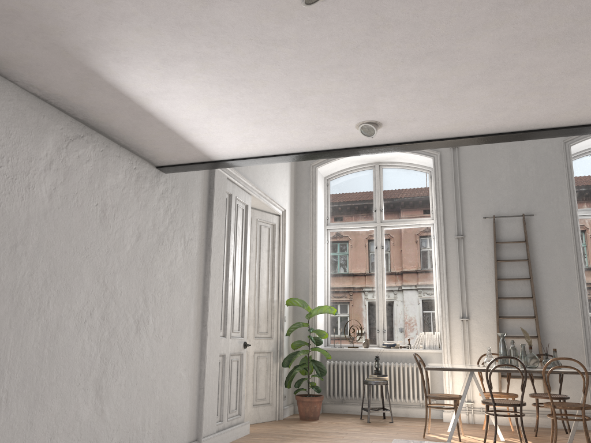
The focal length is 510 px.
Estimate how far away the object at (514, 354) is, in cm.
582.5
